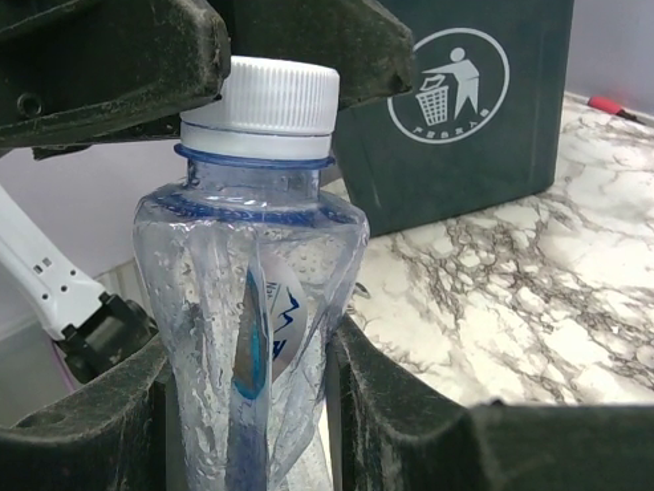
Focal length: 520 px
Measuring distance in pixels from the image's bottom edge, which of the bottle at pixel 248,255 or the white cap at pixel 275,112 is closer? The bottle.
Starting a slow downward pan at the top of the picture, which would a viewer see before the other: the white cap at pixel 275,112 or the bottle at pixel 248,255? The white cap.
